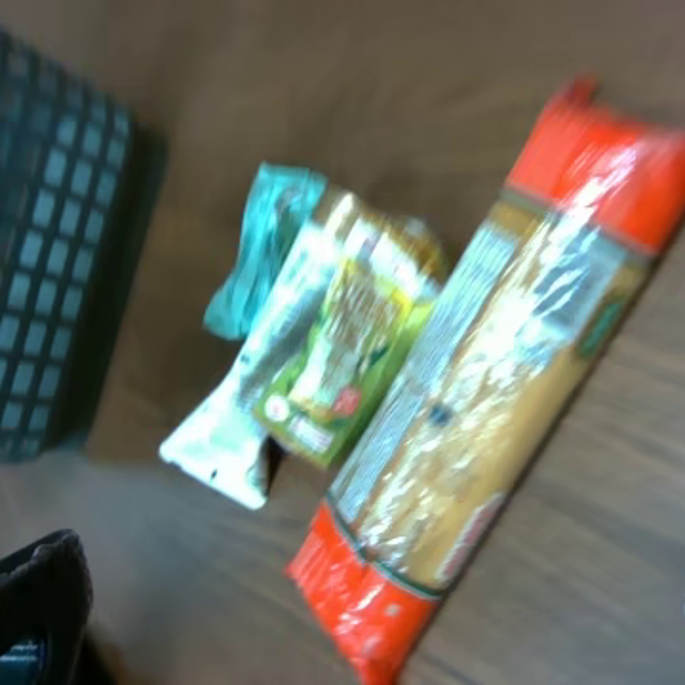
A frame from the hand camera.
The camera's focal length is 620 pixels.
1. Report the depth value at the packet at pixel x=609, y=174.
26.0 cm
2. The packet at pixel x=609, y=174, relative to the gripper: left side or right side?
right
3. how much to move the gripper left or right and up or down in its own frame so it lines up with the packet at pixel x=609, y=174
right by 9.3 cm / up by 2.7 cm
